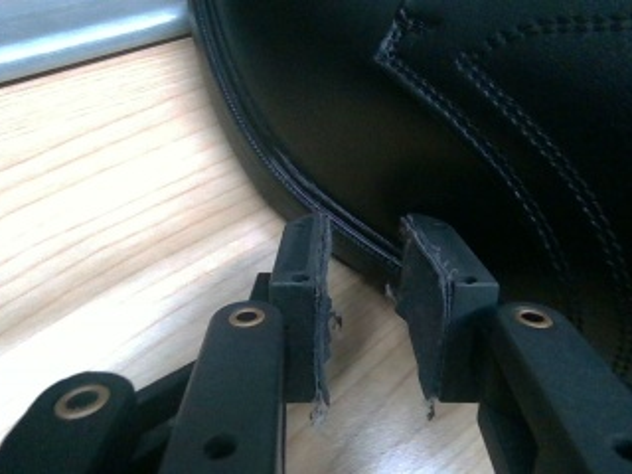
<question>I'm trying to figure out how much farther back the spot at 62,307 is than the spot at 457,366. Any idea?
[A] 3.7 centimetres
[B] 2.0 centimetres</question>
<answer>[A] 3.7 centimetres</answer>
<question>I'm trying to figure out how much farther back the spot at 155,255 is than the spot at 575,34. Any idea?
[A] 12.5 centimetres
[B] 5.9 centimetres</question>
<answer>[B] 5.9 centimetres</answer>
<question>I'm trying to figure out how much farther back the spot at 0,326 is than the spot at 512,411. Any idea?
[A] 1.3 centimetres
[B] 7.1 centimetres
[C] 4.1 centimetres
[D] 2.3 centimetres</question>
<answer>[C] 4.1 centimetres</answer>
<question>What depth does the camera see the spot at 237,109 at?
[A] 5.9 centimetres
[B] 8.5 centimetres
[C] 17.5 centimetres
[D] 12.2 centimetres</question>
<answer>[D] 12.2 centimetres</answer>
